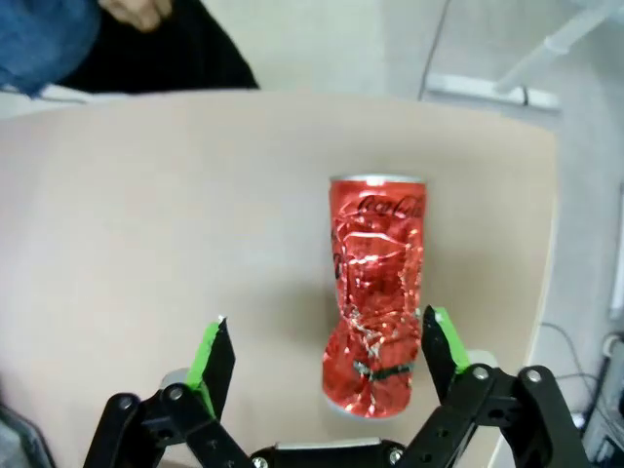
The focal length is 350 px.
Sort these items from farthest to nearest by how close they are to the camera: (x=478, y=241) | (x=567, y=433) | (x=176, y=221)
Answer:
(x=176, y=221) > (x=478, y=241) > (x=567, y=433)

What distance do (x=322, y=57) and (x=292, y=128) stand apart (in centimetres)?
98.0

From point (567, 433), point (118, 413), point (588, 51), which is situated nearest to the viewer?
point (567, 433)

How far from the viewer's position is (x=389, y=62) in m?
1.014

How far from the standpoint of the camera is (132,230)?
230 mm

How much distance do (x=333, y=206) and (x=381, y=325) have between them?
0.062 meters

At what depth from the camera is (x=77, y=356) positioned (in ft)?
0.817

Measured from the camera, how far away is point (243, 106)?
0.213 m

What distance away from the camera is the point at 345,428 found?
8.69 inches

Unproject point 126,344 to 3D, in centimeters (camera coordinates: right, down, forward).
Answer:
(-14.3, 8.0, 23.9)

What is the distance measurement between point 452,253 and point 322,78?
3.253 feet

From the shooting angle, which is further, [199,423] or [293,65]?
[293,65]

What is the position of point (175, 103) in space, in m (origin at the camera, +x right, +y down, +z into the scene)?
(-0.093, -0.093, 0.219)

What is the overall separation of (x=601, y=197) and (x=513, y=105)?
466 mm

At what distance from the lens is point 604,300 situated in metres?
0.984

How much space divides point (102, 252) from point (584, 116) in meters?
1.406

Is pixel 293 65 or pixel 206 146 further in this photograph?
pixel 293 65

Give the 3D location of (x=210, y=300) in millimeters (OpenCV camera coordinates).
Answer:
(-67, 40, 226)

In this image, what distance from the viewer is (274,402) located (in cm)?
22.6

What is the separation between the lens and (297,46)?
1047 mm

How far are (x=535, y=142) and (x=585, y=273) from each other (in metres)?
1.165

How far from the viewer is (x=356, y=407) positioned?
6.62 inches
